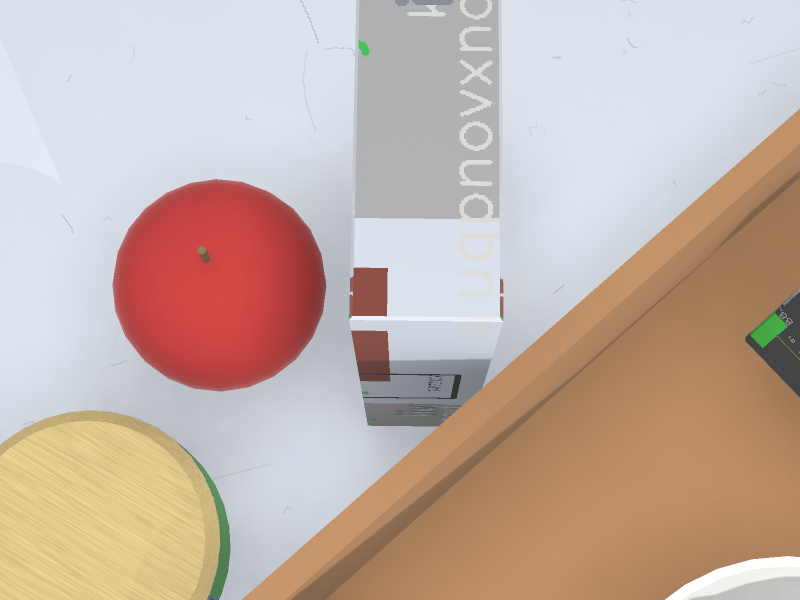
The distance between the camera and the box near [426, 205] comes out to 31 cm.
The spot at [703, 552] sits 45 cm from the camera.
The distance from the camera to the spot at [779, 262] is 47 cm.
